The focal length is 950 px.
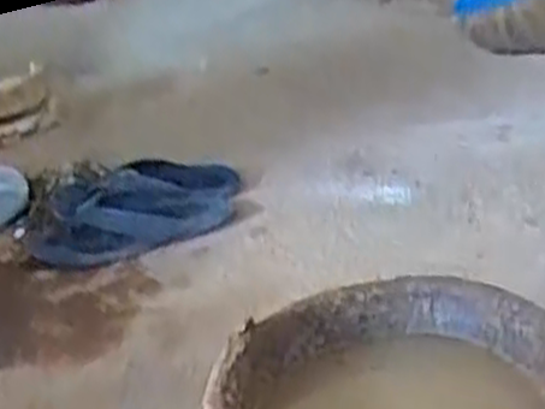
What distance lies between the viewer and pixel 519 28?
2.257 metres

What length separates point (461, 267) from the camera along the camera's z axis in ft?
3.689

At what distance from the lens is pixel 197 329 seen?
104.4 centimetres

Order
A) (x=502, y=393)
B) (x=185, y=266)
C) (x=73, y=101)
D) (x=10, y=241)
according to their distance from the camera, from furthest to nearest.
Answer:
(x=73, y=101) > (x=10, y=241) > (x=185, y=266) > (x=502, y=393)

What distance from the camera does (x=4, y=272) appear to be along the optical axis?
4.167ft

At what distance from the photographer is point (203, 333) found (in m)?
1.030

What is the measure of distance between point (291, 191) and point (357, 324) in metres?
0.635

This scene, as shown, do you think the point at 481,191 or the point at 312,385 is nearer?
the point at 312,385

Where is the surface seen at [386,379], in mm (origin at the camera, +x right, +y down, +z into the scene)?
(85, 131, 700)

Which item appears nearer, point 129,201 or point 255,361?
point 255,361

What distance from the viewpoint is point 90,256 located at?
1240 mm

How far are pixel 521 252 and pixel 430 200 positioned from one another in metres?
0.194

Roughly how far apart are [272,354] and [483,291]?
0.169 m

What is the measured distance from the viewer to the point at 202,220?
1238 millimetres

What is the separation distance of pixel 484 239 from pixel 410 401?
48.6 cm

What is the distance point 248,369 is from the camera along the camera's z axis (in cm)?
69.8

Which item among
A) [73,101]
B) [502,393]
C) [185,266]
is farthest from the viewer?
[73,101]

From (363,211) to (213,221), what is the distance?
19.7 cm

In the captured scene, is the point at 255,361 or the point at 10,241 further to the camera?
the point at 10,241

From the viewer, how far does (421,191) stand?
1.280m

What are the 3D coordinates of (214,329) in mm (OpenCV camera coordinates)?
(-63, 137, 1044)

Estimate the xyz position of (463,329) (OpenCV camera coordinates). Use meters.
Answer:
(0.149, 0.097, 0.730)

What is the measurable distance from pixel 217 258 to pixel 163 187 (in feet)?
0.676
